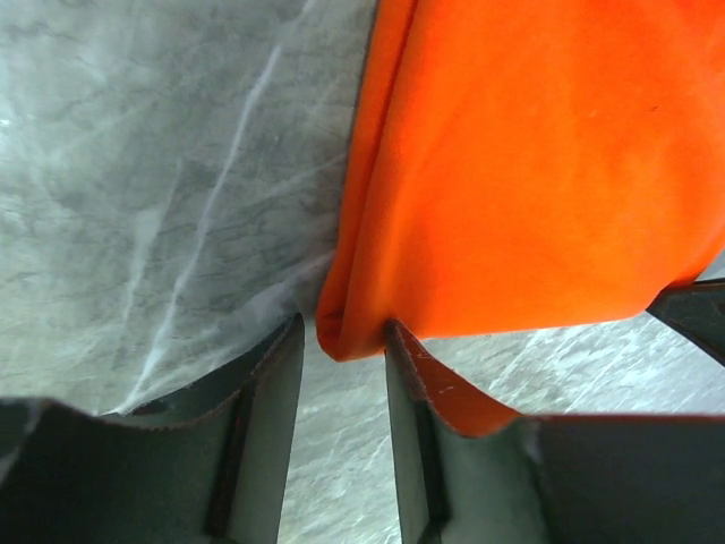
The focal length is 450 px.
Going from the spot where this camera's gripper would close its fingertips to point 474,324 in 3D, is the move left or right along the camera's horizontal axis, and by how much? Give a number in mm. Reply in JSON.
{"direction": "right", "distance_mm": 54}

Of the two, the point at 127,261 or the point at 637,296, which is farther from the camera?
the point at 637,296

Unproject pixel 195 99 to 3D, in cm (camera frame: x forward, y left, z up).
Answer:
(10.0, 3.8, 4.0)

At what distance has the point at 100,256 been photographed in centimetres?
11.1

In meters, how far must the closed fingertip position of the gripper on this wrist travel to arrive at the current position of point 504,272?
0.07

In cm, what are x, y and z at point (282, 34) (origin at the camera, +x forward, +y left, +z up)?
(10.1, 1.8, 5.5)

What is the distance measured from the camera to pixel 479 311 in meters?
0.18

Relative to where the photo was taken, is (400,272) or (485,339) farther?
(485,339)

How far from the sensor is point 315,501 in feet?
0.74

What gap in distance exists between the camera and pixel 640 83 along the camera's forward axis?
0.502ft

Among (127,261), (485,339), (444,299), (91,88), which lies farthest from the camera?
(485,339)

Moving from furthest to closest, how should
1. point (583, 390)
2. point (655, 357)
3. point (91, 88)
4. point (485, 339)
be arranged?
1. point (655, 357)
2. point (583, 390)
3. point (485, 339)
4. point (91, 88)

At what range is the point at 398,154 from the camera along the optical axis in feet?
0.41

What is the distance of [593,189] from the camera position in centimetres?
17.3

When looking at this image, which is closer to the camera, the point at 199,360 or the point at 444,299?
the point at 199,360

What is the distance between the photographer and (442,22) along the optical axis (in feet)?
0.36

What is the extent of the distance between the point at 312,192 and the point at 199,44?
46mm

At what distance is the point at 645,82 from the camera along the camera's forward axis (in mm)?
153

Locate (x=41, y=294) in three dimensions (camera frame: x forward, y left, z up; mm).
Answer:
(109, 80, -5)

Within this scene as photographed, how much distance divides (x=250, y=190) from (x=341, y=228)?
0.100 feet

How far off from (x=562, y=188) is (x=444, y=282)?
2.25 inches

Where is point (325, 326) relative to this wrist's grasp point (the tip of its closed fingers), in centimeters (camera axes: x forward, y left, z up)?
(0.4, 0.6, 0.0)

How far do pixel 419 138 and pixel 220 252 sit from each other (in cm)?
6.4

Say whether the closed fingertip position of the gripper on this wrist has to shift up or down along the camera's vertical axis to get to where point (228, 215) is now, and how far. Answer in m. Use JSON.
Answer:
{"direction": "up", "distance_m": 0.034}

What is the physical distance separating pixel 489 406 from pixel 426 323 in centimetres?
9.5

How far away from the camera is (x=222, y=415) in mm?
71

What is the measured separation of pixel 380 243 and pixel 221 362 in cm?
6.6
